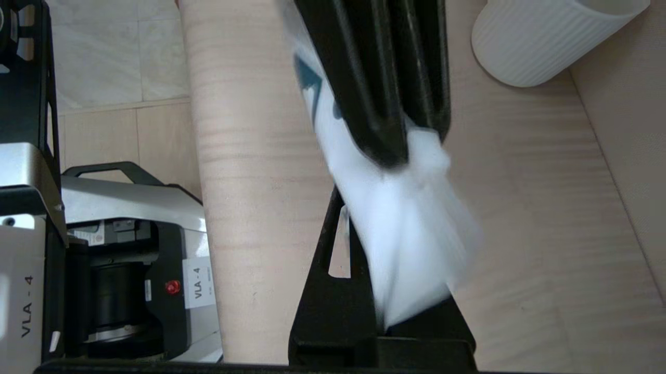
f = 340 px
**Question:** Estimate the distance between the camera and the white ribbed mug near <541, 36>.
**Answer:** 251 millimeters.

**Question:** What is the depth value of pixel <276, 193>?
**Answer:** 257 millimeters.

**Question:** I'd like the distance from the camera to pixel <287, 175>.
**Answer:** 262 millimeters.

**Question:** Pixel <612, 139> is it farther from camera than pixel <539, 356>?
**Answer:** Yes.

**Question:** Is pixel <645, 233> nearer than 400 millimeters to the camera or not?
**Answer:** Yes.

**Question:** Can you tell how far pixel <205, 141> is from the camera?
**Answer:** 267 millimeters.

**Question:** Let me know the depth of pixel <59, 344>.
**Answer:** 379 millimeters.

